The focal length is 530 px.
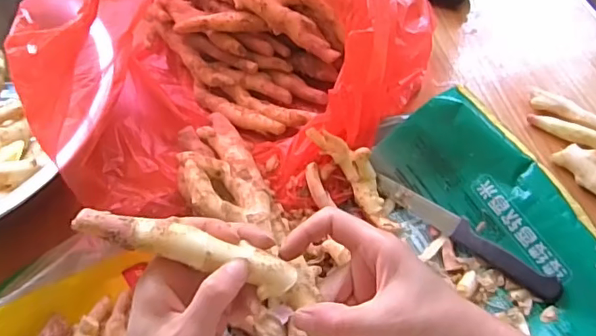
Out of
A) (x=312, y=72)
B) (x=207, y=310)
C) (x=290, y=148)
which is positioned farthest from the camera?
(x=312, y=72)

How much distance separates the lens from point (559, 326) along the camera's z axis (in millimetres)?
390

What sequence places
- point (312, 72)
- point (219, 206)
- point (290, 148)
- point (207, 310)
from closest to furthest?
point (207, 310)
point (219, 206)
point (290, 148)
point (312, 72)

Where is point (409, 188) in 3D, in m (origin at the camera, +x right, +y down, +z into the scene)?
(0.099, 0.018, 0.464)

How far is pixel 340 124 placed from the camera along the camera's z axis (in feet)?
1.525

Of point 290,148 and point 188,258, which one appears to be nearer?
point 188,258

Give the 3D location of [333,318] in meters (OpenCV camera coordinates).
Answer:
(0.021, 0.089, 0.316)

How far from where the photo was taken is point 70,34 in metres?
0.352

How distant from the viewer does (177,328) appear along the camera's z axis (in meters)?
0.317

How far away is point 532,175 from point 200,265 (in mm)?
279

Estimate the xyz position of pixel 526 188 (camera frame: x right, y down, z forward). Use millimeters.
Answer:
(189, 17, 427)

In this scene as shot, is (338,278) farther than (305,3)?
No

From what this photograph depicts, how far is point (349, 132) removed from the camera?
46.2 centimetres

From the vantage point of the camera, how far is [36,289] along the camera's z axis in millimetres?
412

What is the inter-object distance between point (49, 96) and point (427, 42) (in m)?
0.329

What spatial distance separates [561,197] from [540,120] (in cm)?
10.5

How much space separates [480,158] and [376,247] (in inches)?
6.27

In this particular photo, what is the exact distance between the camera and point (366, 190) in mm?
451

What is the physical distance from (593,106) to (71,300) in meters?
0.509

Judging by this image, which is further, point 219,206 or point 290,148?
point 290,148

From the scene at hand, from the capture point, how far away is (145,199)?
46.4 cm

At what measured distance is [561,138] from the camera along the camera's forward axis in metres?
0.486

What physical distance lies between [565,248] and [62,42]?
396 mm
